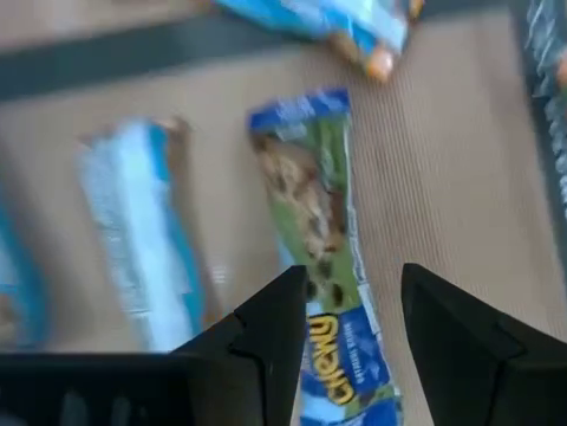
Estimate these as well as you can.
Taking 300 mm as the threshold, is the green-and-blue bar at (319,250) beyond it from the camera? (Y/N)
N.
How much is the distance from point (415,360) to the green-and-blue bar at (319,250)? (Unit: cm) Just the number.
6.1
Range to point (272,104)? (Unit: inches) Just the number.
6.3
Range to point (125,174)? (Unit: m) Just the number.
0.157
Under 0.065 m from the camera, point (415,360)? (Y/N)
N.
